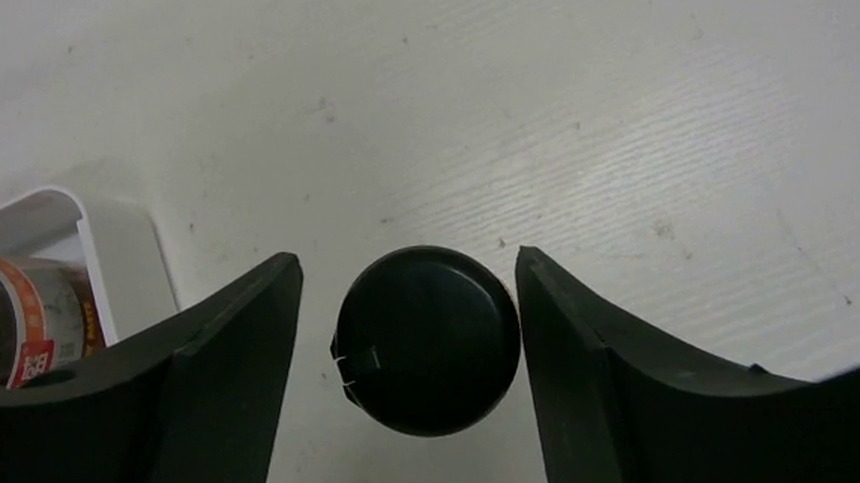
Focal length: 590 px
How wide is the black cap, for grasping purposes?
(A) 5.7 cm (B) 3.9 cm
(B) 3.9 cm
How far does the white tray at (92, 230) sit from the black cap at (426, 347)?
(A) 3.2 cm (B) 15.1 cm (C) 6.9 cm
(B) 15.1 cm
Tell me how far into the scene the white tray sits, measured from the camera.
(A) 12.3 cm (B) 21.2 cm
(B) 21.2 cm
